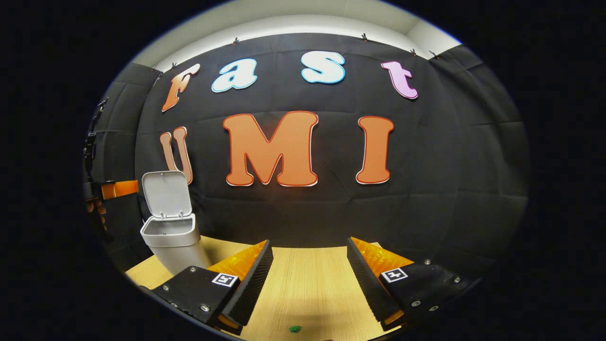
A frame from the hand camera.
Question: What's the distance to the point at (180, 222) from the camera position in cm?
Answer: 43.4

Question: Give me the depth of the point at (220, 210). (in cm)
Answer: 63.5

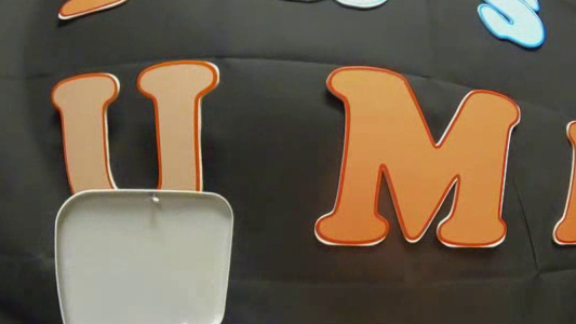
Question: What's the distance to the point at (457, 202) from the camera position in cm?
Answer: 55.0

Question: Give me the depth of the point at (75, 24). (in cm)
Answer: 55.9

